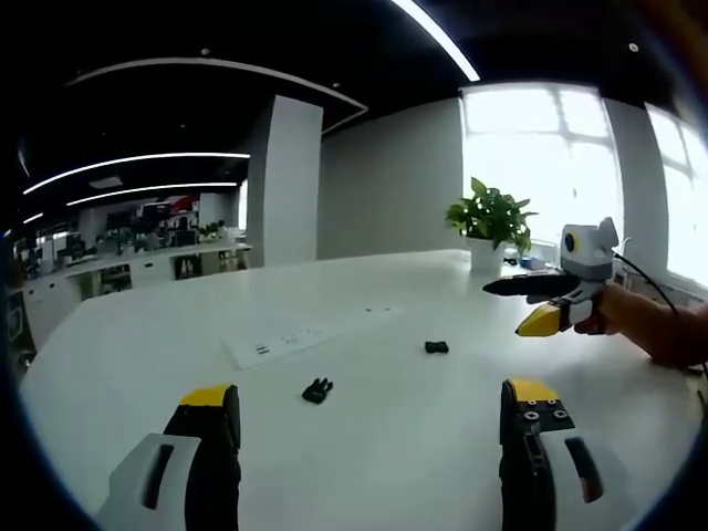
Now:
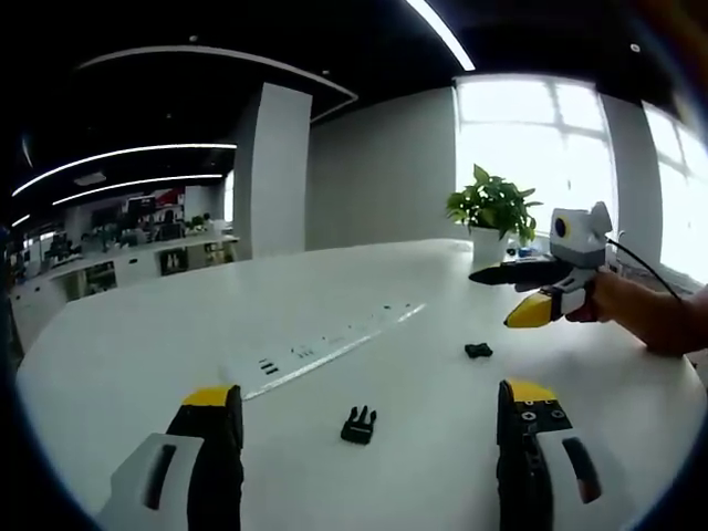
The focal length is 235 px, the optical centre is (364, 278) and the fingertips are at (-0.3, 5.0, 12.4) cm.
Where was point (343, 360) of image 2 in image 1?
[320, 346]
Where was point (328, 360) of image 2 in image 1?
[308, 346]
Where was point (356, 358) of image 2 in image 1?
[337, 348]
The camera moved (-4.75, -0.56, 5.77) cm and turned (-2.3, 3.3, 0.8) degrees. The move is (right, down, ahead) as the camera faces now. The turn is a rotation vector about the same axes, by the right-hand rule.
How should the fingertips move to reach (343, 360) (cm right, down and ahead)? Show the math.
Match in image 1: (320, 346)
Lens distortion: small
Without the rotation = (320, 346) rotated by (2.3, -3.3, -0.8) degrees = (307, 337)
Parallax in x = 307 - 343 = -36 px
Pixels from centre = 307 - 364 = -57 px
Depth = (focal length × move right - pixels from centre × move ahead) / parallax = (235 × (-4.75) - (-57) × 5.77) / (-36) = (-1116.25 - (-328.89)) / (-36) = -787.36 / (-36) = 21.9 cm
Right of the camera ≈ -2.1 cm
Down from the camera ≈ 8.0 cm
Offset = (right, down, depth) - fingertips = (-2.1, 8.0, 21.9) - (-0.3, 5.0, 12.4) = (-1.8, 3.0, 9.5) cm
Between the fingers? no
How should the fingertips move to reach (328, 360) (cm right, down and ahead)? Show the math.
Match in image 1: (308, 346)
Lens distortion: small
Without the rotation = (308, 346) rotated by (2.3, -3.3, -0.8) degrees = (295, 338)
Parallax in x = 295 - 328 = -33 px
Pixels from centre = 295 - 364 = -69 px
Depth = (focal length × move right - pixels from centre × move ahead) / parallax = (235 × (-4.75) - (-69) × 5.77) / (-33) = (-1116.25 - (-398.13)) / (-33) = -718.12 / (-33) = 21.8 cm
Right of the camera ≈ -3.6 cm
Down from the camera ≈ 8.0 cm
Offset = (right, down, depth) - fingertips = (-3.6, 8.0, 21.8) - (-0.3, 5.0, 12.4) = (-3.3, 3.0, 9.4) cm
Between the fingers? no
